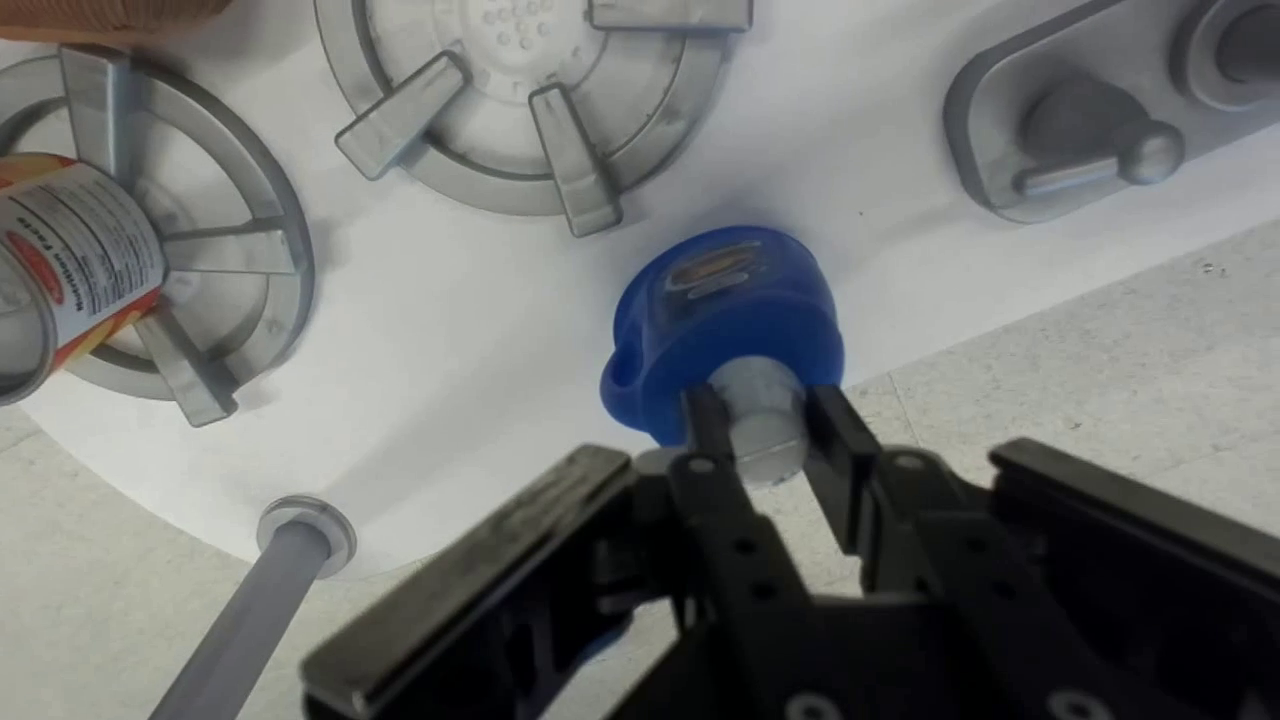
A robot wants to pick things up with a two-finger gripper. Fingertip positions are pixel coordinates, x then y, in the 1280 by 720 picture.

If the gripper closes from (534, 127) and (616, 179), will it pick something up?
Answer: No

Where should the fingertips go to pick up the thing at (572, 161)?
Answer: [[525, 175], [631, 134]]

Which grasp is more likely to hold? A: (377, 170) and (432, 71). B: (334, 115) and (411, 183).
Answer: B

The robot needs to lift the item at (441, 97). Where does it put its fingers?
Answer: [[366, 62], [451, 160]]

